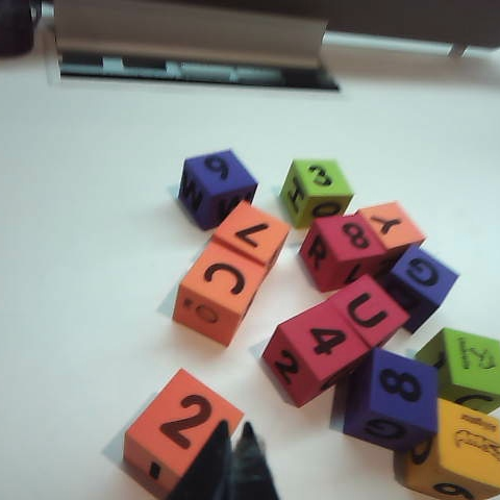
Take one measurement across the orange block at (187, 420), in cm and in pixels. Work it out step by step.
Physical size: about 6.4 cm
Endpoints: (144, 472), (213, 391)
Size in the image = sqrt((213 - 144)^2 + (472 - 391)^2) = 106 px
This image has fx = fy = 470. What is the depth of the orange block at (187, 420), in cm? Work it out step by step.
Distance from the camera = focal length * physical size / size in the image = 470 * 6.4 / 106 = 28.4 cm
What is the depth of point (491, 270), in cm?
52.6
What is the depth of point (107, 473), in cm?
29.9
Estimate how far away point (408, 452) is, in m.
0.352
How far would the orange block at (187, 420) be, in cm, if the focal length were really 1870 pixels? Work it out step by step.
Distance from the camera = focal length * physical size / size in the image = 1870 * 6.4 / 106 = 112.9 cm
